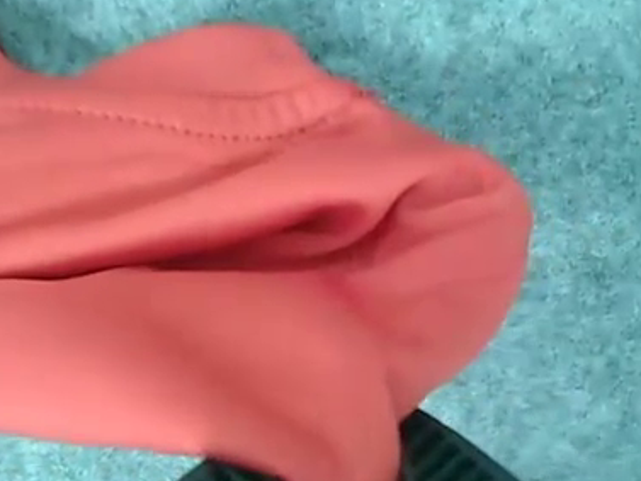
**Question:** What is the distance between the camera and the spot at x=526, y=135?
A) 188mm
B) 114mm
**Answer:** A) 188mm

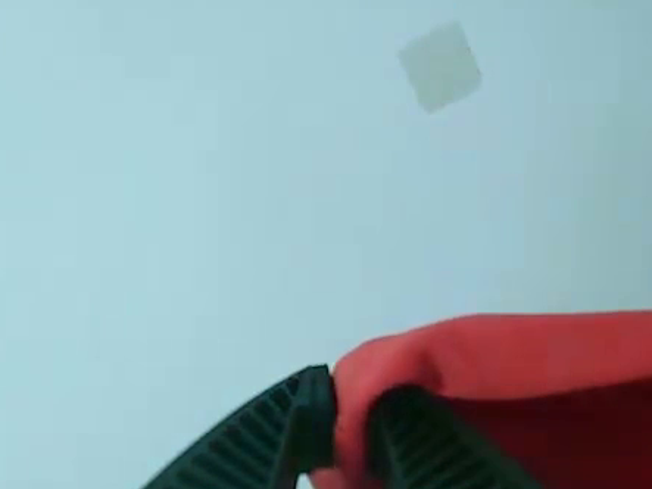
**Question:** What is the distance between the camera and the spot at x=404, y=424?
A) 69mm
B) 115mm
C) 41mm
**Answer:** B) 115mm

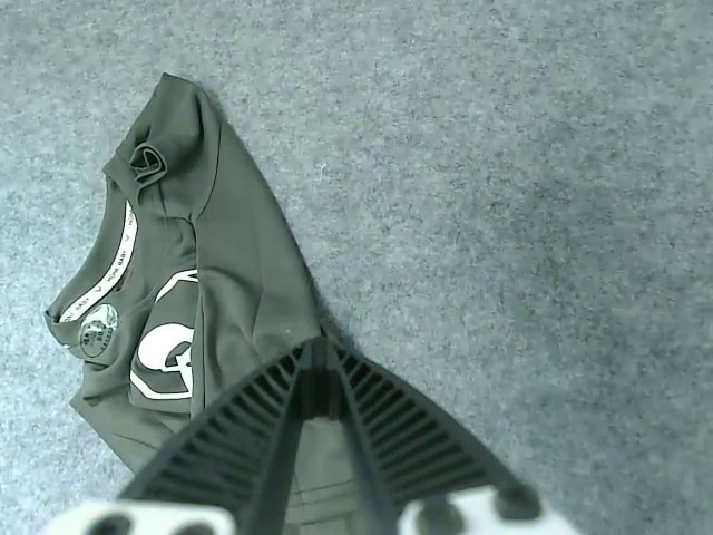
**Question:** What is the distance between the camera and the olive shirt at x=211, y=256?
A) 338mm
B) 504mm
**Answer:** A) 338mm

